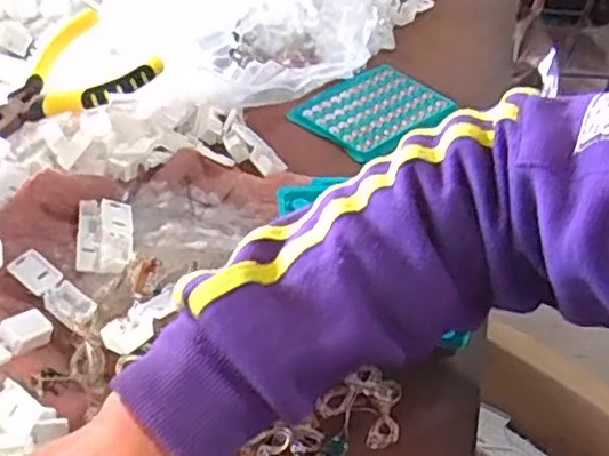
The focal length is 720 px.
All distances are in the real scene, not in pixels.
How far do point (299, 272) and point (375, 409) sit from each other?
13.2 centimetres

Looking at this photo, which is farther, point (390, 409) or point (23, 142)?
point (23, 142)

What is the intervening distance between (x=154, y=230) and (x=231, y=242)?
0.169 ft

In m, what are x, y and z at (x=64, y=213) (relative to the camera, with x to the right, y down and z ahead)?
(-0.157, -0.009, 0.474)

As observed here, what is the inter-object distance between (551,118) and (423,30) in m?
0.47

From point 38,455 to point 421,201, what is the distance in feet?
0.66

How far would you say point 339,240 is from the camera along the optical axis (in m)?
0.32

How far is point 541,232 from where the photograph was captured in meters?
0.30

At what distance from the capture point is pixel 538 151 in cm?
30.5

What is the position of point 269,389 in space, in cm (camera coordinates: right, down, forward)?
(-1.5, 6.8, 29.8)

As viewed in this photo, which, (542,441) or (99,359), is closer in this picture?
(99,359)

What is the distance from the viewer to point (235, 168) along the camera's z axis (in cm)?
55.7

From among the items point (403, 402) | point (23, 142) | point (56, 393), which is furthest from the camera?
point (23, 142)

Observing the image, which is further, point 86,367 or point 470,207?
point 86,367

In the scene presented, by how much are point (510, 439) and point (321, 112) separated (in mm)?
808

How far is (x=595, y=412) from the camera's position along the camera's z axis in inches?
44.24

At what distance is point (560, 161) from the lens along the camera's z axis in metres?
0.30

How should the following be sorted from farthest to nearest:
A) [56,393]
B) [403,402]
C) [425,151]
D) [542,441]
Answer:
[542,441], [403,402], [56,393], [425,151]

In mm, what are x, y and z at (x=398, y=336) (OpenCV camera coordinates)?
(42, 49, 324)

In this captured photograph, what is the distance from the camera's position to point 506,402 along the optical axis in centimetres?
122.1

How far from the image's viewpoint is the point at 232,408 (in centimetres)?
29.7

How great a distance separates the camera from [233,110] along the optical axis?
1.925 feet

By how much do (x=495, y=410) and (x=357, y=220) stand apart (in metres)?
1.01
